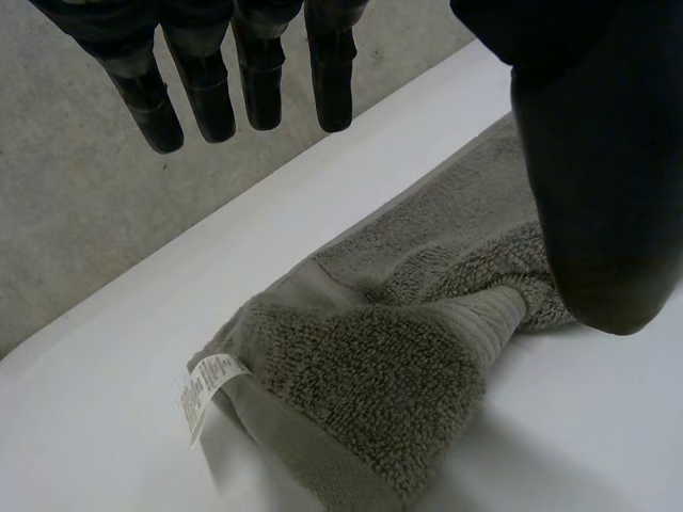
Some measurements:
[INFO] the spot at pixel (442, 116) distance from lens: 0.574 m
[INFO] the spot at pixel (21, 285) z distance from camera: 0.593 m
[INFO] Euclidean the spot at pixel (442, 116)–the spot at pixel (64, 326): 0.596 m
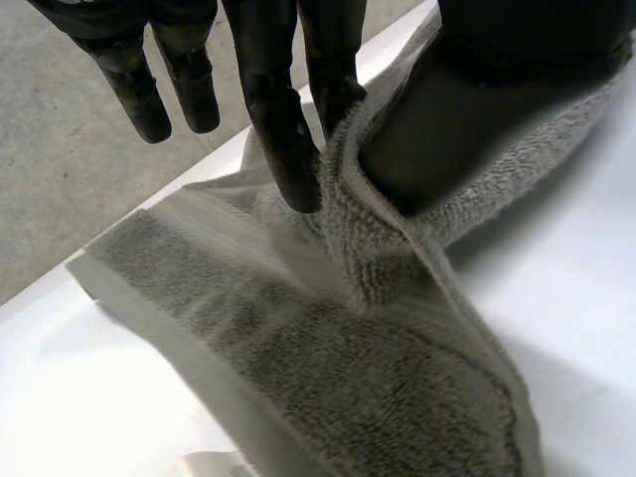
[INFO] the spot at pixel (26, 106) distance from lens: 0.549 m
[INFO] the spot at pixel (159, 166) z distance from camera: 0.657 m
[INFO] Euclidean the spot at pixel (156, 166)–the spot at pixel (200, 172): 0.082 m
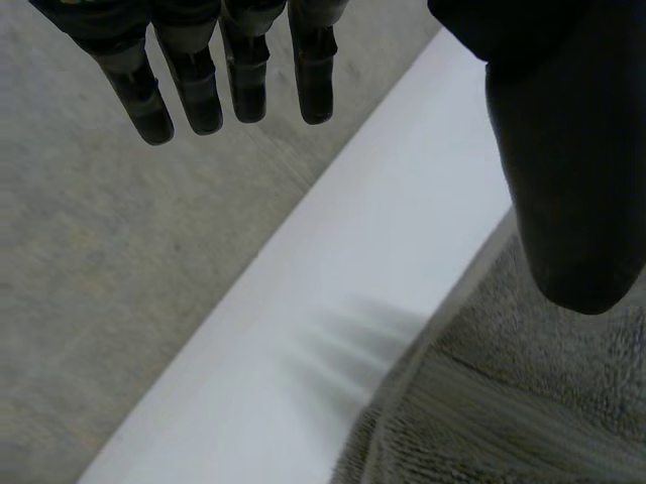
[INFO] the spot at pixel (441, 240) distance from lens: 0.344 m
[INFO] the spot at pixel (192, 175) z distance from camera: 0.571 m
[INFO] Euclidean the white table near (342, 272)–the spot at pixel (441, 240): 0.118 m
